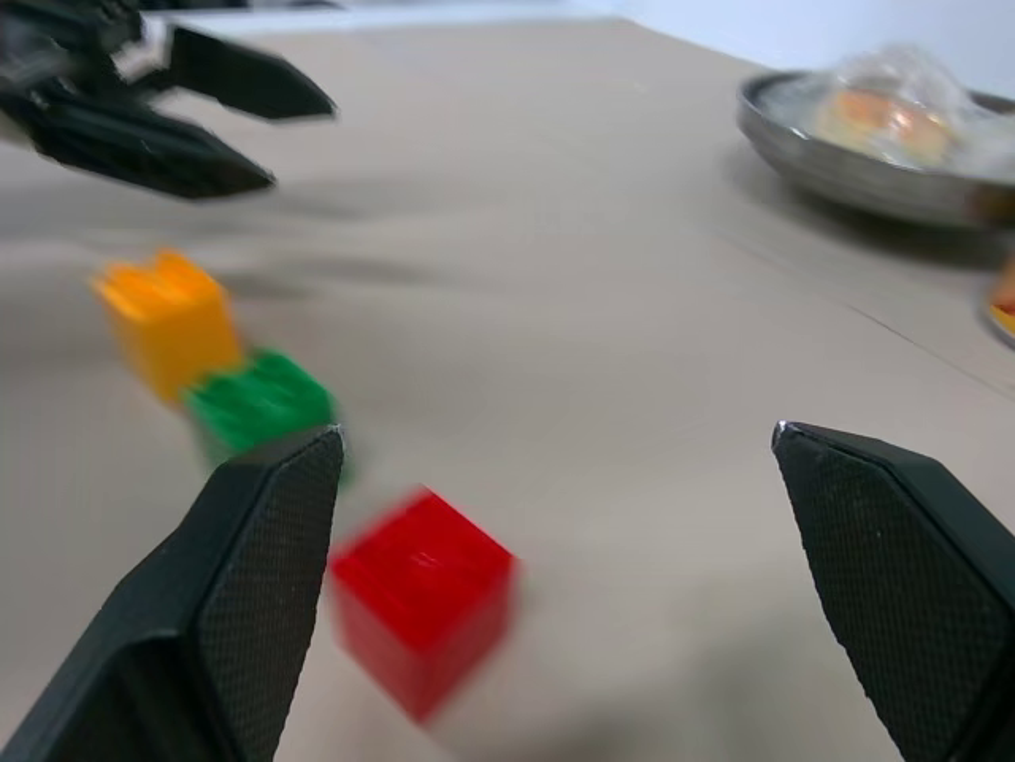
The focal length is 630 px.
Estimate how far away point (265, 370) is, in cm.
18.1
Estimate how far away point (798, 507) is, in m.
0.09
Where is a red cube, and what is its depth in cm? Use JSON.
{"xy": [424, 591], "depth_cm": 13.1}
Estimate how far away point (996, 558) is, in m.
0.06
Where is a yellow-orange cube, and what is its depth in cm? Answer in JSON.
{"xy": [167, 308], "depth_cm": 19.1}
